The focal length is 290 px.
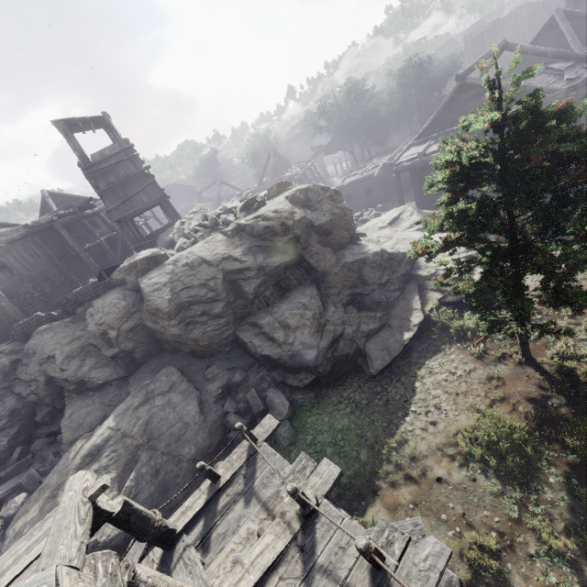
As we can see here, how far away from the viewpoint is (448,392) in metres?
9.30

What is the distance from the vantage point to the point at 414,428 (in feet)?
28.6

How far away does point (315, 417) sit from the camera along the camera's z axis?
10438 millimetres

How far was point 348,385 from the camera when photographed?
436 inches

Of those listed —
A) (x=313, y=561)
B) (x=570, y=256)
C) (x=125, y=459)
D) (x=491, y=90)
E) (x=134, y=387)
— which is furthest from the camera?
(x=134, y=387)

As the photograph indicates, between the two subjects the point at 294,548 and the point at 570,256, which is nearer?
the point at 294,548

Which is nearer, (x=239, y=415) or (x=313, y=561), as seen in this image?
(x=313, y=561)

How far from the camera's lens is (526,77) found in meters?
5.90

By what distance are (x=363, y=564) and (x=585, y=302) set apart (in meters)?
6.20

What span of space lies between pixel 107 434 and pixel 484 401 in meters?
12.0

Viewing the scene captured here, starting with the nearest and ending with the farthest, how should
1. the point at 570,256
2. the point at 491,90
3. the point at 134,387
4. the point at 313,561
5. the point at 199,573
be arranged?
the point at 313,561
the point at 199,573
the point at 491,90
the point at 570,256
the point at 134,387

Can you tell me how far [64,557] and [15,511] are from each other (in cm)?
1209

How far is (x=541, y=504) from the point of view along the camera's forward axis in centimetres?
624

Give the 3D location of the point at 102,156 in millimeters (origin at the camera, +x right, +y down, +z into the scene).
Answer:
(-11942, -8563, 18328)

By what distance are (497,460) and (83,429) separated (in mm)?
15231

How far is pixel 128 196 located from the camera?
19094mm

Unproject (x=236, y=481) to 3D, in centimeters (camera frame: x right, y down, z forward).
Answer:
(-131, 432, 673)

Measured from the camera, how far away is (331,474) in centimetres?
583

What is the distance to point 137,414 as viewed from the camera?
10492 mm

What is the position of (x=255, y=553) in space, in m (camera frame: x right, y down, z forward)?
(-0.67, 4.56, 5.14)

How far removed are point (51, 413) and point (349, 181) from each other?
2931cm

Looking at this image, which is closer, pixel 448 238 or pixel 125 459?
pixel 448 238

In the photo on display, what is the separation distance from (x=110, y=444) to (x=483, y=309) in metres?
12.2
